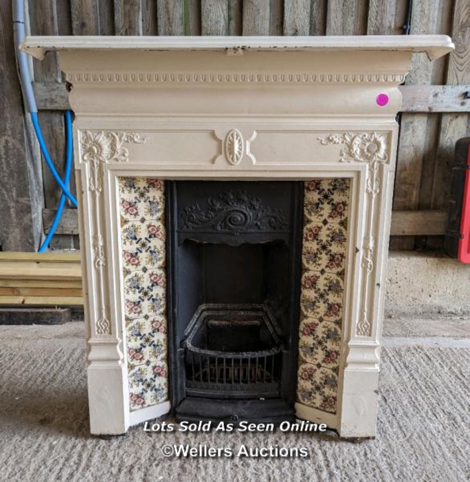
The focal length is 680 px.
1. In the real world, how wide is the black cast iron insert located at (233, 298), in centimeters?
42.7
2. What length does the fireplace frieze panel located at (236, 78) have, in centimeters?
96.1
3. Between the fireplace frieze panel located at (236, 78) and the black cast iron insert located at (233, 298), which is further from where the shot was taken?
black cast iron insert
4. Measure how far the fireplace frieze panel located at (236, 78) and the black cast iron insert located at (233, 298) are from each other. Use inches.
32.4
